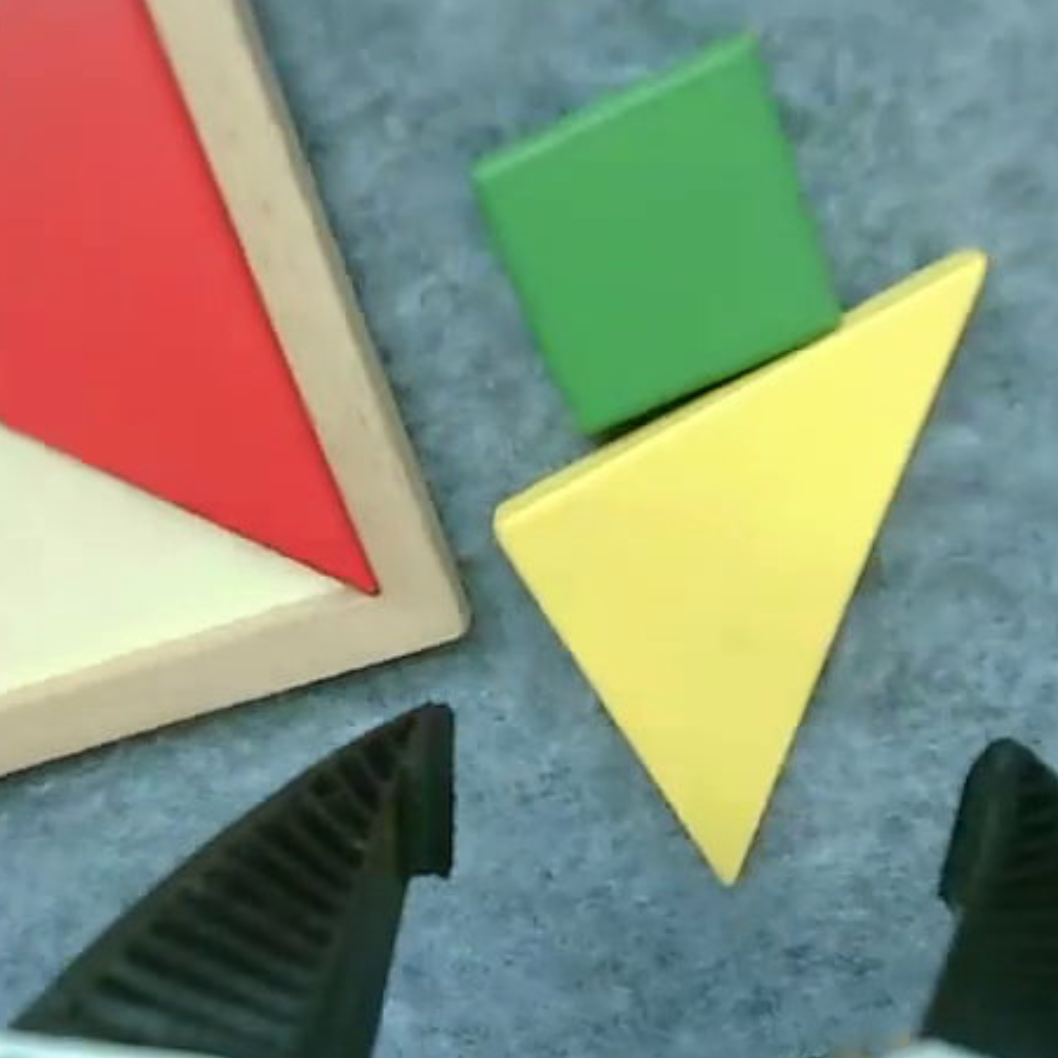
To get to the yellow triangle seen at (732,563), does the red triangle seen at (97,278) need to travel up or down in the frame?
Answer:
down
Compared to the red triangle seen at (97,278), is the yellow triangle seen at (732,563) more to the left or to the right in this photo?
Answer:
right
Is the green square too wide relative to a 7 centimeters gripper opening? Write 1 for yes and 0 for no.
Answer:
0
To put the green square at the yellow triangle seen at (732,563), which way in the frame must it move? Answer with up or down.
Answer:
down
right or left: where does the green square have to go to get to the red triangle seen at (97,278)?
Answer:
left
